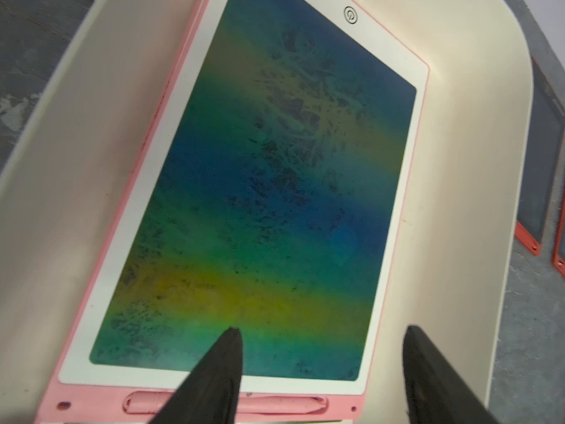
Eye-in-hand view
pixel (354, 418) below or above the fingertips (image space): below
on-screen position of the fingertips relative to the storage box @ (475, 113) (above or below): below
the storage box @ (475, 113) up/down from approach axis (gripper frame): 33 mm up
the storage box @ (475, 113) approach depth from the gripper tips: 175 mm
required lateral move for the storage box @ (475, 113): right
